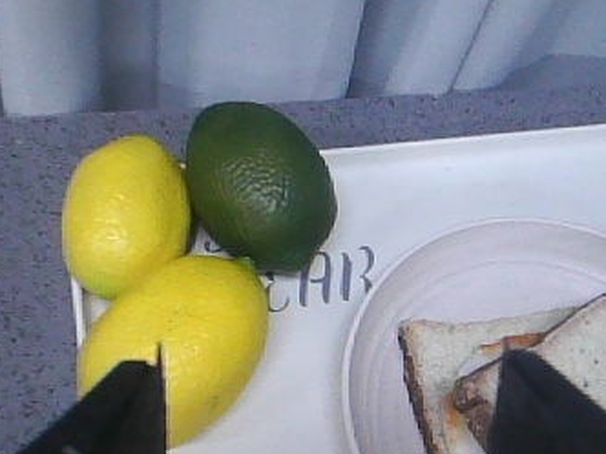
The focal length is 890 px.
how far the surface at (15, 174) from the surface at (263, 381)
Approximately 6.5 inches.
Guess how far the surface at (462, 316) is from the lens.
Approximately 17.1 inches.
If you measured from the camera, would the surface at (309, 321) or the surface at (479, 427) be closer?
The surface at (479, 427).
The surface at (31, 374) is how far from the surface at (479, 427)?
Approximately 7.5 inches.
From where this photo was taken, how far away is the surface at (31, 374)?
Approximately 15.4 inches.
